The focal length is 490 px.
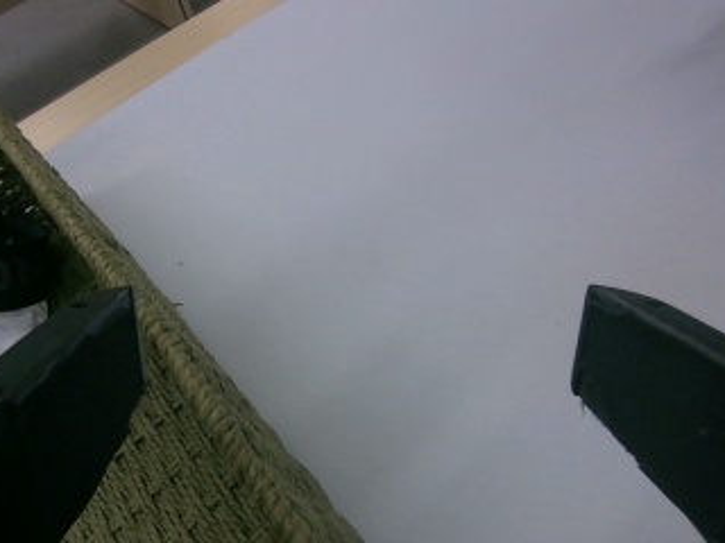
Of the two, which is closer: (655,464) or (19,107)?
(655,464)

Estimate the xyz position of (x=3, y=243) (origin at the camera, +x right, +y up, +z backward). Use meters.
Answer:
(-0.204, 0.016, -0.261)

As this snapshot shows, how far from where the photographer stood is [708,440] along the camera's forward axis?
7.0 cm

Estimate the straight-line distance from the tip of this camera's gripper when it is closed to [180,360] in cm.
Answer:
4.9

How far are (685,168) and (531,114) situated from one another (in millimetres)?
95

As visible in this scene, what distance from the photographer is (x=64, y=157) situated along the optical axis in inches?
14.36

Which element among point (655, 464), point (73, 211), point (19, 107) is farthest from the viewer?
point (19, 107)

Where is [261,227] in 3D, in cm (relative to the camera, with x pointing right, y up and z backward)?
(-6.4, 2.8, -30.7)

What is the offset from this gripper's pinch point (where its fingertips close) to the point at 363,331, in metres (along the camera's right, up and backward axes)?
(0.001, -0.024, -0.147)

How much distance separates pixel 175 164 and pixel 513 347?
25.9 centimetres

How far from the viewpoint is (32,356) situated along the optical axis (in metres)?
0.065

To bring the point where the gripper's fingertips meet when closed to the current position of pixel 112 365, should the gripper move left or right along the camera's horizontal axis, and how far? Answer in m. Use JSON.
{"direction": "left", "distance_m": 0.042}

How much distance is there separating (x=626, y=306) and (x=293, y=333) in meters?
0.197

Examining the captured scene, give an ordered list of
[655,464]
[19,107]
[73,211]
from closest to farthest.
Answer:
1. [655,464]
2. [73,211]
3. [19,107]

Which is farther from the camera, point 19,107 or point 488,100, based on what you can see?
point 19,107

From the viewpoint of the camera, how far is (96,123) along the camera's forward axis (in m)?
0.385

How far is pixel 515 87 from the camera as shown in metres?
0.357

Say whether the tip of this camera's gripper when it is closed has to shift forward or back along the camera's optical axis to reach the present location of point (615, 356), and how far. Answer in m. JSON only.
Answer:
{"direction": "back", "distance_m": 0.026}

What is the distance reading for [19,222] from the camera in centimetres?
27.7

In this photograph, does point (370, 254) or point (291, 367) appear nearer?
point (291, 367)

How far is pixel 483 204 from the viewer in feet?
0.986

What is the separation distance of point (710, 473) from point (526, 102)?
31.8cm

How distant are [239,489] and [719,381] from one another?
19.6 cm

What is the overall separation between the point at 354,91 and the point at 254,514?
11.58 inches

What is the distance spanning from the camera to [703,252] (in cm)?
27.0

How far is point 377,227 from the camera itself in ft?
0.979

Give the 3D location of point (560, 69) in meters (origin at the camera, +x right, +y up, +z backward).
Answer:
(0.140, 0.145, -0.363)
